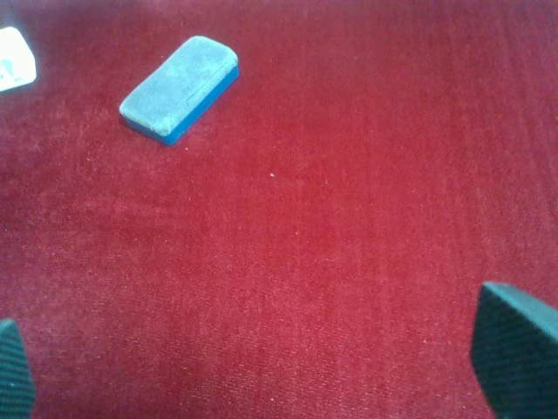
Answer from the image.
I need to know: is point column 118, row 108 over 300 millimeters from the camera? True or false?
True.
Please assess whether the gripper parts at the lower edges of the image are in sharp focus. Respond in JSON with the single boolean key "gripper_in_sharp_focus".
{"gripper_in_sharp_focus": false}
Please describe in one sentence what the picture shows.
The picture shows a blue rectangular block with a paler top lying on a red surface, with a partly visible white object at the left edge and blurred dark gripper fingers in the lower corners.
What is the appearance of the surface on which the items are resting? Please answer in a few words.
A red, fabric-like surface
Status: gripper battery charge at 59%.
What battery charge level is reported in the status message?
59%
